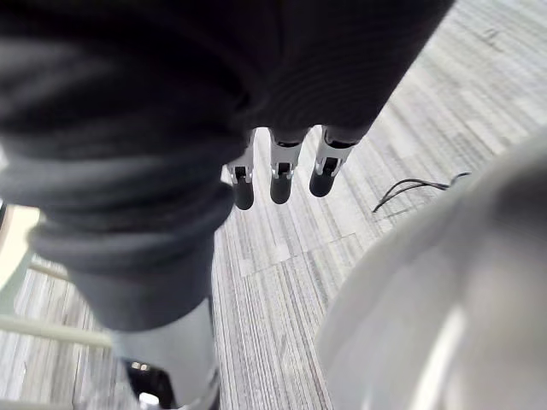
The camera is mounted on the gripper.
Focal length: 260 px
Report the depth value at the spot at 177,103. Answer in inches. 1.8
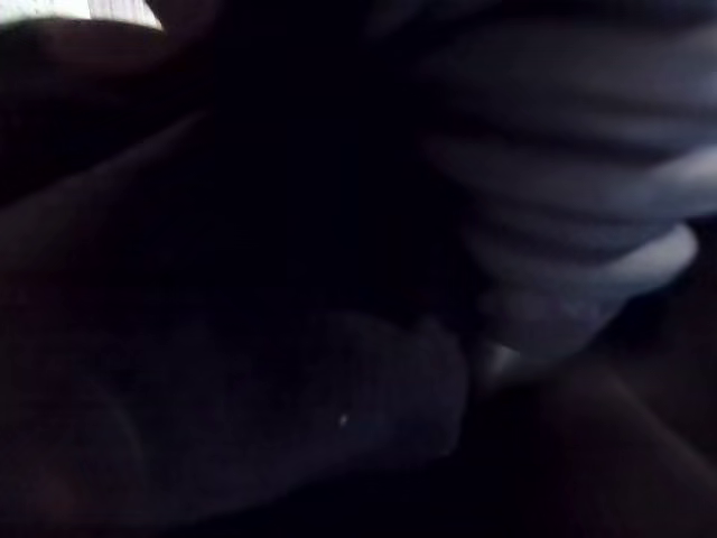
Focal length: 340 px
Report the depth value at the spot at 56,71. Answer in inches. 3.1
